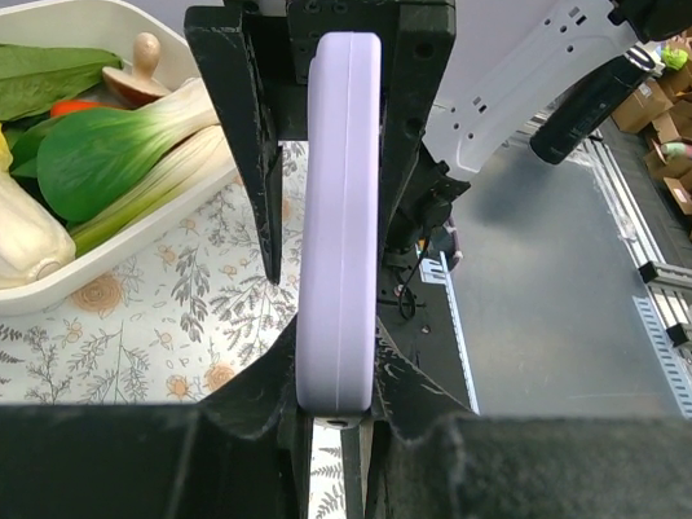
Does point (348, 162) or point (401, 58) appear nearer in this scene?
point (348, 162)

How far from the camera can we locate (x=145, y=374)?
438 millimetres

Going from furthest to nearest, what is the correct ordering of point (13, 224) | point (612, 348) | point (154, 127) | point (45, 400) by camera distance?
1. point (612, 348)
2. point (154, 127)
3. point (45, 400)
4. point (13, 224)

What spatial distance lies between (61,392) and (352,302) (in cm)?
41.5

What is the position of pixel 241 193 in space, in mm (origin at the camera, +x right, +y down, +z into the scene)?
(-123, -77, 591)

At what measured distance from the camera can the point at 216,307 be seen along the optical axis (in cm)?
50.0

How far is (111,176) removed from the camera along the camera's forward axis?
17.83 inches

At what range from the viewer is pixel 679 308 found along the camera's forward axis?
80.1 cm

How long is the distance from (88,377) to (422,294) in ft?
1.197

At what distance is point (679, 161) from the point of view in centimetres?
282.3

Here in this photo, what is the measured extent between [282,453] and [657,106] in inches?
140.65

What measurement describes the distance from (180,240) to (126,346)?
128 mm

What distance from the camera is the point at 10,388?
39.2cm

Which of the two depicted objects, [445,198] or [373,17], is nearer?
[373,17]

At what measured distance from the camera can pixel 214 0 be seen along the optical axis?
0.686 metres

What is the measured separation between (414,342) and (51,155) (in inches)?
15.62

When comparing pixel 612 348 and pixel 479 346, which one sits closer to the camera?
pixel 479 346

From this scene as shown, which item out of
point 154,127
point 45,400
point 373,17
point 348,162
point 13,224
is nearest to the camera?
point 348,162

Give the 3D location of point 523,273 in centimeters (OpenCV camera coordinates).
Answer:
(24.7, 2.0, 70.2)

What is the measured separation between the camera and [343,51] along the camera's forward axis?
92mm

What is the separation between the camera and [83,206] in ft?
1.431

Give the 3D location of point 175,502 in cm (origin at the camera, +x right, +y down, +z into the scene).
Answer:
(-1.2, 1.7, 3.4)
